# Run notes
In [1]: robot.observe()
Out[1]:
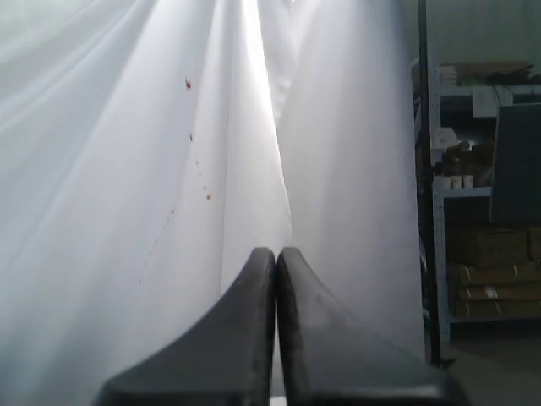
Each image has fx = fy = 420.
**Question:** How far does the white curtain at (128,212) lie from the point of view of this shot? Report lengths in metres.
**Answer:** Around 0.840 m.

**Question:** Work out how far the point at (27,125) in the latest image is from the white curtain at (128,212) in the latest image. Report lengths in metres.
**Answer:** Around 0.264 m.

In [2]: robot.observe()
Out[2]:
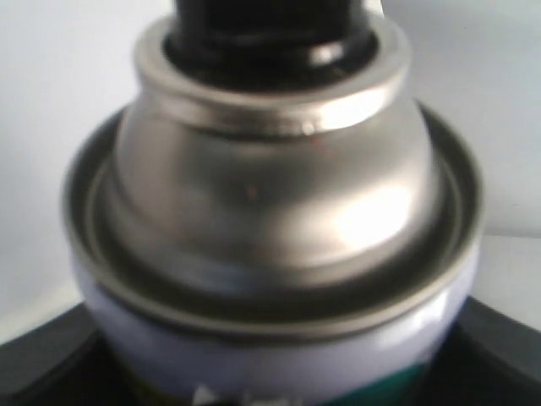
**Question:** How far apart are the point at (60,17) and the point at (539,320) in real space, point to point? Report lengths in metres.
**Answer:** Around 0.672 m.

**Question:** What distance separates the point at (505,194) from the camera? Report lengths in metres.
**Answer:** Around 0.584 m.

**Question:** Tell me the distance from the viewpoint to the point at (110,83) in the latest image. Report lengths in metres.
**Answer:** Around 0.207 m.

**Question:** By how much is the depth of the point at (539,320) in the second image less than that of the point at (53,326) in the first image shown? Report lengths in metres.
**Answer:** 0.250 m.

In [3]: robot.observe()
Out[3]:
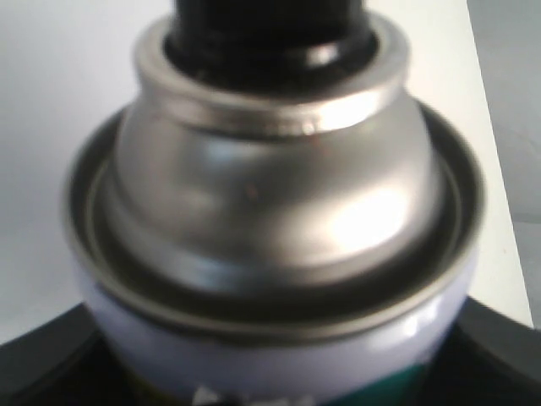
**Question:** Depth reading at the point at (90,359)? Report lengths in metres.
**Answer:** Around 0.070 m.

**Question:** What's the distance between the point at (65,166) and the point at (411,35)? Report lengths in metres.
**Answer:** Around 0.292 m.

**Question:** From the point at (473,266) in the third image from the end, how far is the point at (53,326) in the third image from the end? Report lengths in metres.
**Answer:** Around 2.259 m.

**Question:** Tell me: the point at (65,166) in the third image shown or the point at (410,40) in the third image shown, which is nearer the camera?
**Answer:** The point at (65,166) in the third image shown.

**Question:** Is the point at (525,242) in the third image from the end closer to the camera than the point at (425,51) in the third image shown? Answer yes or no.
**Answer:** No.

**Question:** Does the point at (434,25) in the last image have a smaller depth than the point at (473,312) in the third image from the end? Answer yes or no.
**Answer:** Yes.

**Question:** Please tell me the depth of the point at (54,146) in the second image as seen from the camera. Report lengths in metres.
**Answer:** Around 0.183 m.

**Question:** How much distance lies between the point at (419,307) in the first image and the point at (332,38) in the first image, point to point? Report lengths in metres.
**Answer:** Around 0.612 m.

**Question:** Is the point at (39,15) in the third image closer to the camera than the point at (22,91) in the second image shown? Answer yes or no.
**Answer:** Yes.

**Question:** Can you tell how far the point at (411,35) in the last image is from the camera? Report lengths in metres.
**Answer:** Around 0.339 m.

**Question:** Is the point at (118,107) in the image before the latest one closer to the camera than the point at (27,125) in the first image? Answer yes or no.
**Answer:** Yes.

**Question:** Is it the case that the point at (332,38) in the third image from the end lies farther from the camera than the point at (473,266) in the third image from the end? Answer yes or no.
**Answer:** No.

